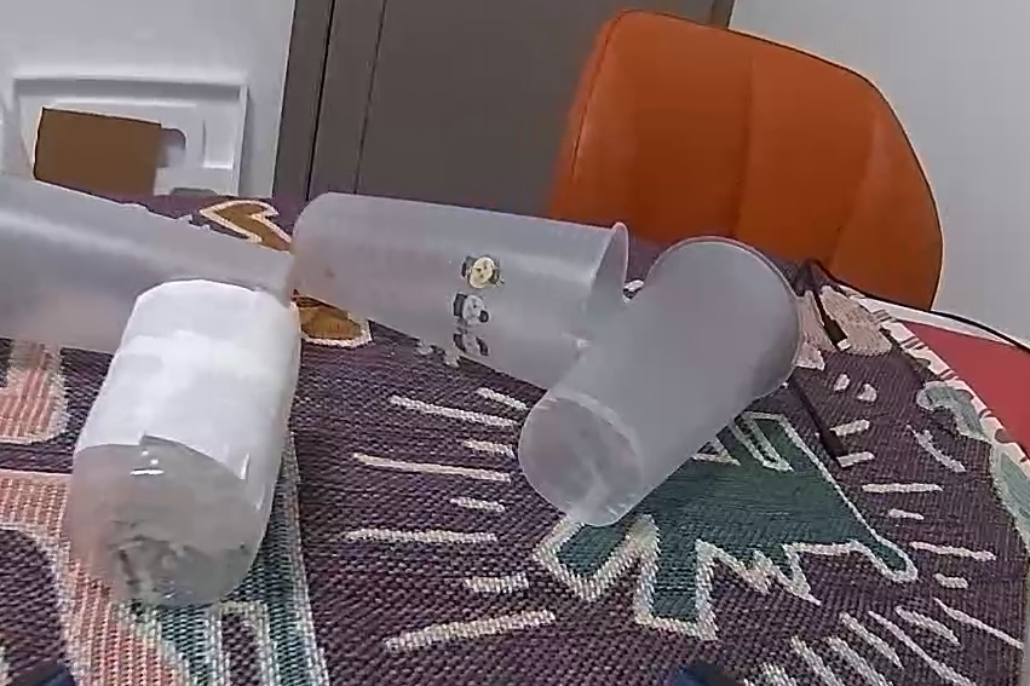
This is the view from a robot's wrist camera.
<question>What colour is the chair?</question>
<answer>The chair is orange.</answer>
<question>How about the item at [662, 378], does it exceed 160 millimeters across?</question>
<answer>no</answer>
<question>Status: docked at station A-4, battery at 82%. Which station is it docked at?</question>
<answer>It is docked at station A-4.</answer>
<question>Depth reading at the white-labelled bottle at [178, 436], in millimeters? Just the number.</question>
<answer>244</answer>
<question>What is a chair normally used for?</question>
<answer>It is normally used for sitting on.</answer>
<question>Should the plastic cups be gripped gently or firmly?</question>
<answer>Gently</answer>
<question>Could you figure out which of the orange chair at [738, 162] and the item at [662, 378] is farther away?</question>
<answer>orange chair</answer>
